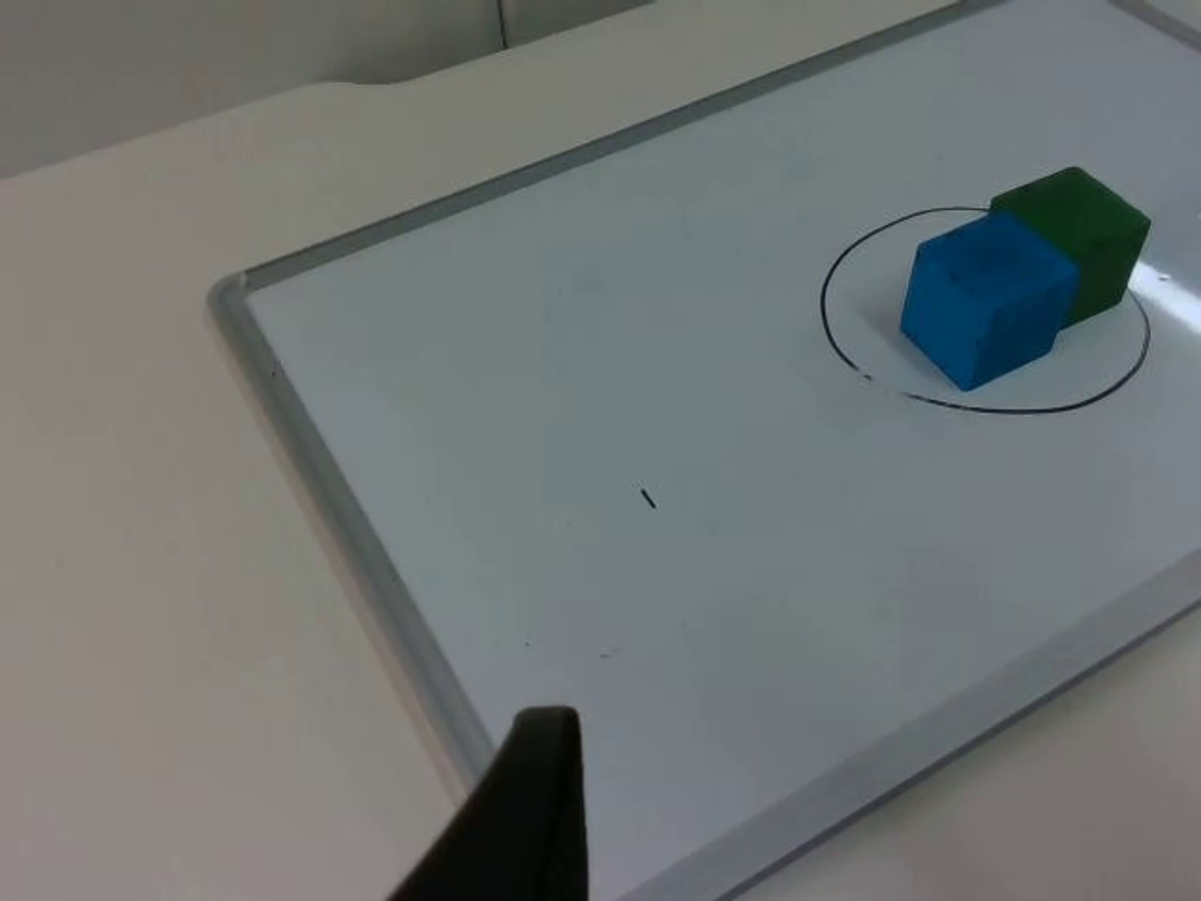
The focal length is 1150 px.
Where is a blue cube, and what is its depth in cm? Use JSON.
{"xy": [989, 295], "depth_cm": 48.3}
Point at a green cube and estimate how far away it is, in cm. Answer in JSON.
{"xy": [1070, 207], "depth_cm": 51.4}
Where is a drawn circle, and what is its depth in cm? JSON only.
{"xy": [1091, 370], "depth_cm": 52.0}
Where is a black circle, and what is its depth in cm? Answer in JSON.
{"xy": [924, 398], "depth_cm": 51.5}
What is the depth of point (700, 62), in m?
0.714
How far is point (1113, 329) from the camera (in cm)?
53.7
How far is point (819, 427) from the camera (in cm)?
50.8
